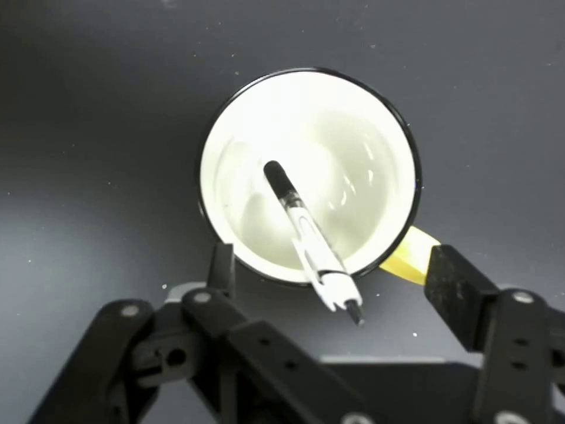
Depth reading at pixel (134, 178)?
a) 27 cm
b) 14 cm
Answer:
a
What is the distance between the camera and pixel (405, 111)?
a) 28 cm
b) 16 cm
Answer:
a
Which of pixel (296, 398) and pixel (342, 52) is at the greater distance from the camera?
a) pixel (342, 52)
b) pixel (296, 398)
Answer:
a
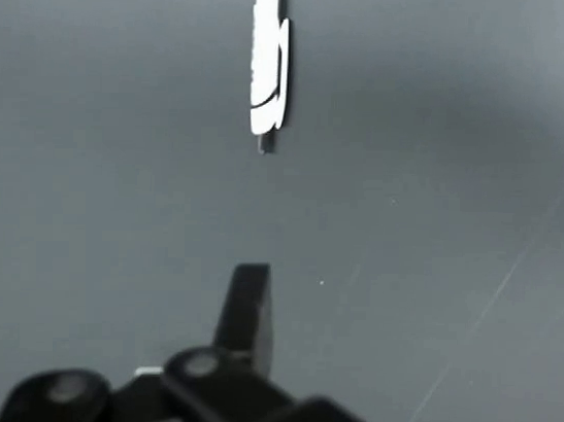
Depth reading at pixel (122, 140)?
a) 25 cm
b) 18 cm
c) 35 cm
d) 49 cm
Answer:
c
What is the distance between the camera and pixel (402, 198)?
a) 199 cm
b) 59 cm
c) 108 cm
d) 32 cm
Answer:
d
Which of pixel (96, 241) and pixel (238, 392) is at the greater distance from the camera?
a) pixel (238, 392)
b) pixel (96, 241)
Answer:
b
